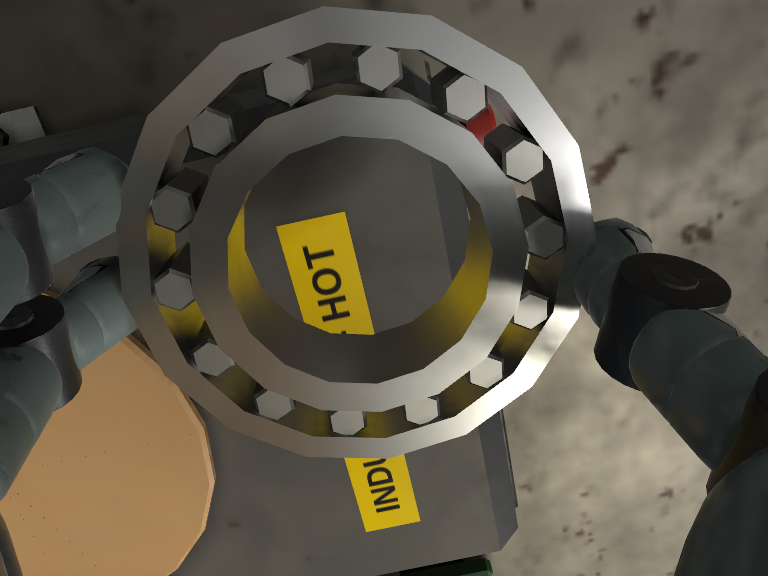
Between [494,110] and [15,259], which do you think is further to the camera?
[494,110]

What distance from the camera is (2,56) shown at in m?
0.254

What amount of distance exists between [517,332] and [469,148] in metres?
0.046

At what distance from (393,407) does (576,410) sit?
0.779ft

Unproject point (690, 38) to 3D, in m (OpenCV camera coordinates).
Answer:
(0.130, -0.106, 0.267)

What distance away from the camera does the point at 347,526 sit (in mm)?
247

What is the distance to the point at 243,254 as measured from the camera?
136 millimetres

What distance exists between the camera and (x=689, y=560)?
0.219 ft

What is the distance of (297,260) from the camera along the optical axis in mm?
201

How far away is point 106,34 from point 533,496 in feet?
1.047

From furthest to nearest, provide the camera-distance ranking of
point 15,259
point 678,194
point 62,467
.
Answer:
point 678,194
point 62,467
point 15,259

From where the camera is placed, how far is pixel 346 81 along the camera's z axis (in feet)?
0.671

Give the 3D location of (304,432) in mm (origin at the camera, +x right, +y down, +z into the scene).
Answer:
(-17, 31, 135)

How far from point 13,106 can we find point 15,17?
0.035 meters

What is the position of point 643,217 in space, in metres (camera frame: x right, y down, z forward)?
(0.124, -0.034, 0.298)

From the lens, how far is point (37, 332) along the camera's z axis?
0.104 metres

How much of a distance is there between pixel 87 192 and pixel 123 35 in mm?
179

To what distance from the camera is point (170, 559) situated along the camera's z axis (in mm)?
241

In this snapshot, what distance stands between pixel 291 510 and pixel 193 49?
19.0 cm

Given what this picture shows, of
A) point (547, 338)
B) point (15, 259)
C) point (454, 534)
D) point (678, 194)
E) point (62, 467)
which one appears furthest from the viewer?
point (678, 194)

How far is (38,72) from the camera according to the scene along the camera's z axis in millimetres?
258

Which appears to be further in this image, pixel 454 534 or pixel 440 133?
pixel 454 534

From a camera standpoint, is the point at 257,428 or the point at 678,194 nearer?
the point at 257,428
